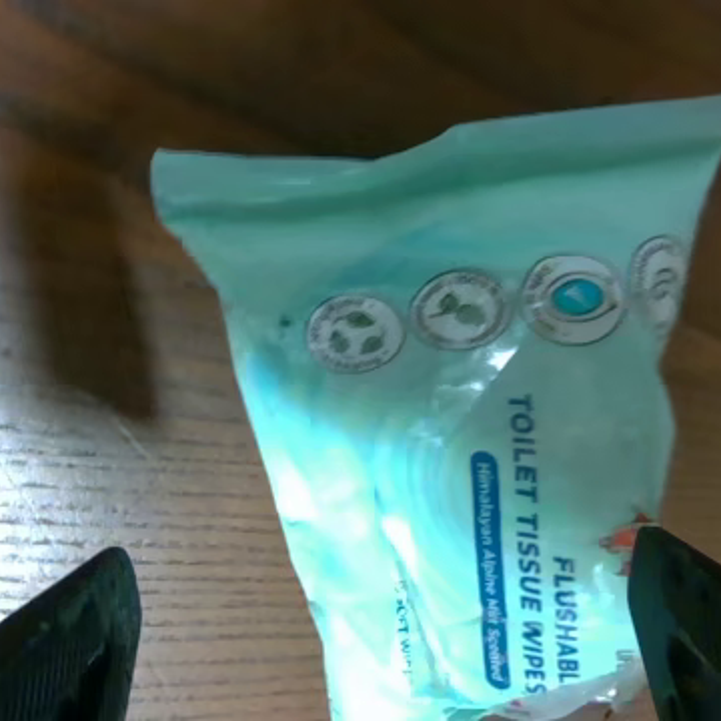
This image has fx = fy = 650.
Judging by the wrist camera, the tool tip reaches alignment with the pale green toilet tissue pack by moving up.
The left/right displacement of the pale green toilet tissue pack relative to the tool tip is 13 mm to the right.
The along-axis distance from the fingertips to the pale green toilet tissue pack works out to 29 mm.
